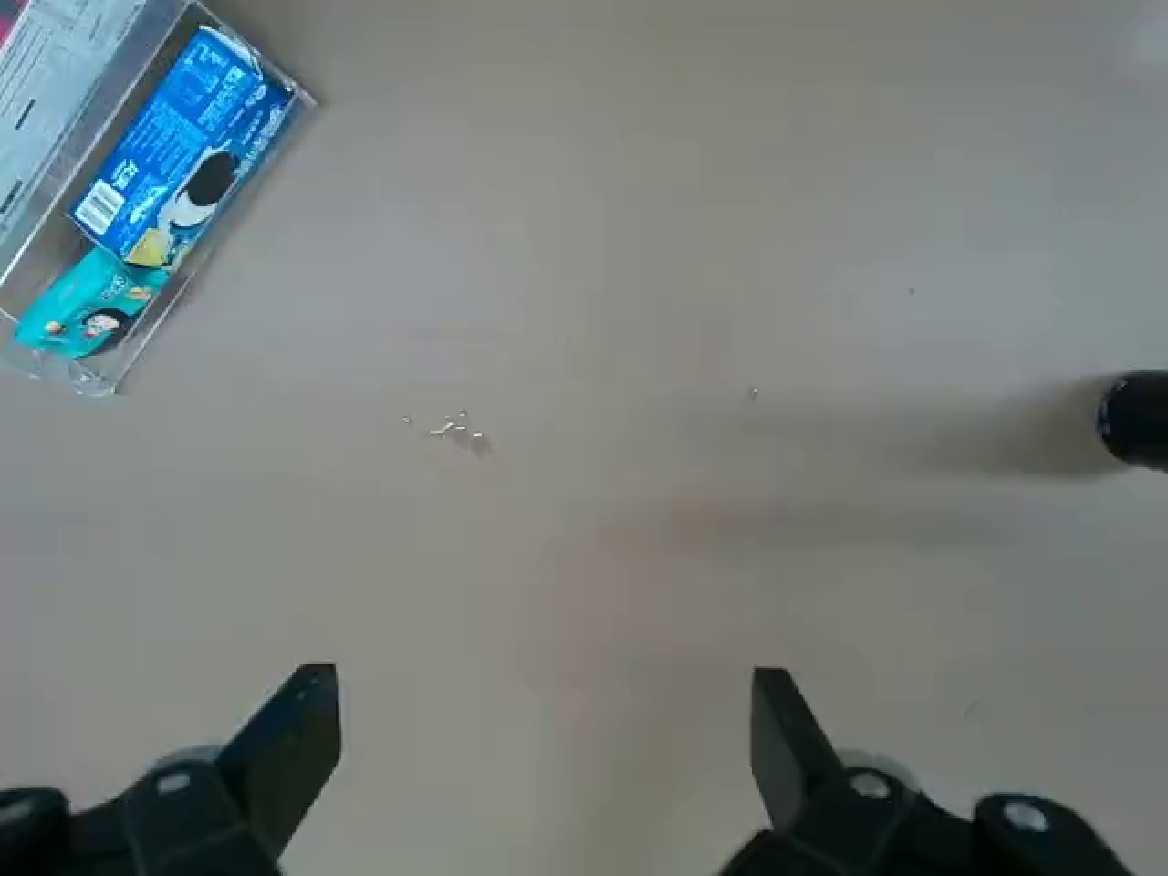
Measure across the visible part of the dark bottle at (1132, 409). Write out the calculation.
Real size: about 7.8 cm
Edges: (1132, 375), (1132, 464)
Size in the image = 464 - 375 = 89 px
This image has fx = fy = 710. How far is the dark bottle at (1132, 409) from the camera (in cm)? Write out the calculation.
Depth = focal length * real size / size in the image = 710 * 7.8 / 89 = 62.2 cm
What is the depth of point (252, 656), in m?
0.655
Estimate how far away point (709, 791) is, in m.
0.679
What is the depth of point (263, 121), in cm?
55.6
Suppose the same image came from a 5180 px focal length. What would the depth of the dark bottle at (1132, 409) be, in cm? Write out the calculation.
Depth = focal length * real size / size in the image = 5180 * 7.8 / 89 = 454.0 cm
